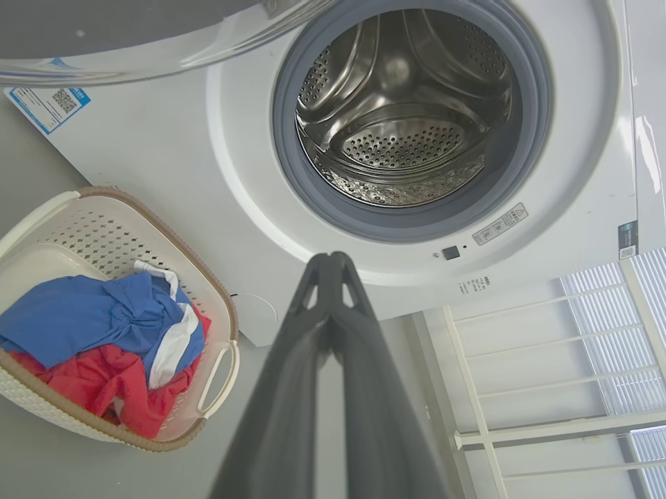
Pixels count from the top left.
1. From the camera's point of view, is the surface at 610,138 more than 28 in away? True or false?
false
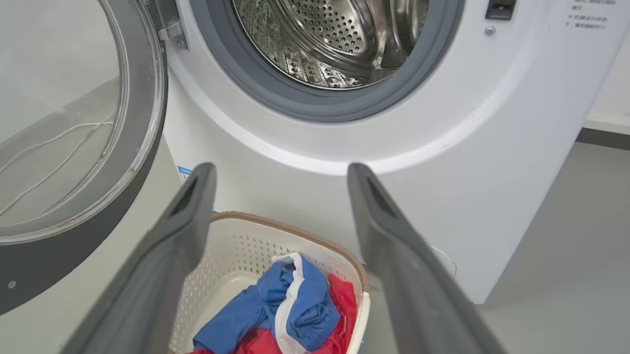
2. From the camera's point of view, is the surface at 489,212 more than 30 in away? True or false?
false
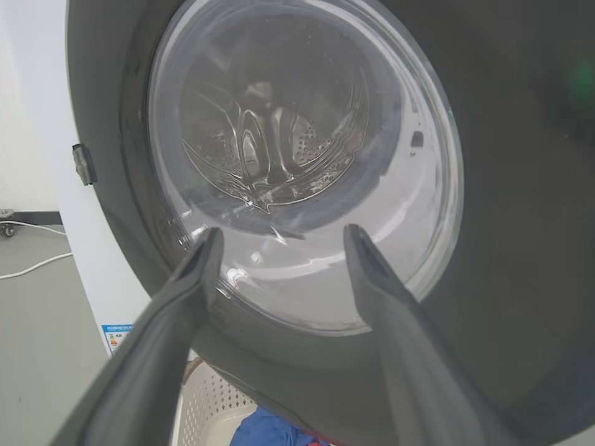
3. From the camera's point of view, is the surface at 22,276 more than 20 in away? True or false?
true
